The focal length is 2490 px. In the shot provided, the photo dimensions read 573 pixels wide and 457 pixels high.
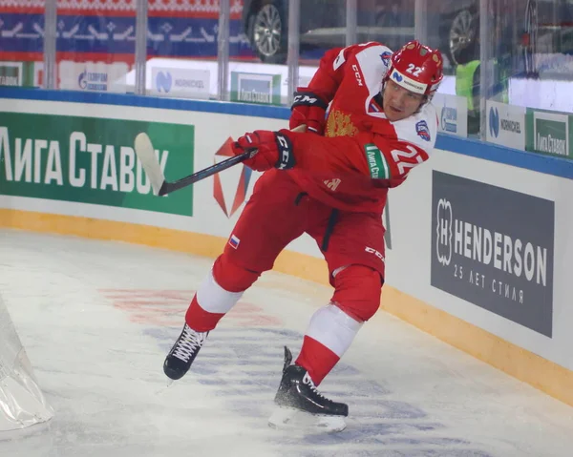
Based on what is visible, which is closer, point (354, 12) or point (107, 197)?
point (354, 12)

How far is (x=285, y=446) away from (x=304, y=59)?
733cm

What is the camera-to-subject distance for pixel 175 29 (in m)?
17.2

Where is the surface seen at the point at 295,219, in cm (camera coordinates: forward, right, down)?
(886, 3, -3)

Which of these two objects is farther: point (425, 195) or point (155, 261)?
point (155, 261)

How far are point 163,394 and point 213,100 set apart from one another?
22.4 ft

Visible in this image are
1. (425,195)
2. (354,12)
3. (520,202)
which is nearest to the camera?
(520,202)

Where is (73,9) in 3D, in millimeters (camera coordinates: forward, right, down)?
(17797, -1527, -1572)

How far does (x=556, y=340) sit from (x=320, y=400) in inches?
59.9

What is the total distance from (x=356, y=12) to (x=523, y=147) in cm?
405

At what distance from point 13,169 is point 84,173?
719 mm

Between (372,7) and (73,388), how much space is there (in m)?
5.07

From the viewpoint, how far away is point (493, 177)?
1076 centimetres

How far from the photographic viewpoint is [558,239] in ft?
31.4

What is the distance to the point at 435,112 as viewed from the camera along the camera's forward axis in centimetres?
848

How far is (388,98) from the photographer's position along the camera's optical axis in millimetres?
8320

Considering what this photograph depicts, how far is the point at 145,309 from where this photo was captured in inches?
497

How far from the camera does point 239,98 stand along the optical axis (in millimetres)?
15977

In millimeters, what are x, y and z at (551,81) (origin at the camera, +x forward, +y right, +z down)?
(10172, 1084, -601)

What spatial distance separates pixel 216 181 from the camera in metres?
15.9

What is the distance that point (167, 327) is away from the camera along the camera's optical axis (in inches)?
465

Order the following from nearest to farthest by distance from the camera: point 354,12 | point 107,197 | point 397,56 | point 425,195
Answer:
point 397,56 < point 425,195 < point 354,12 < point 107,197
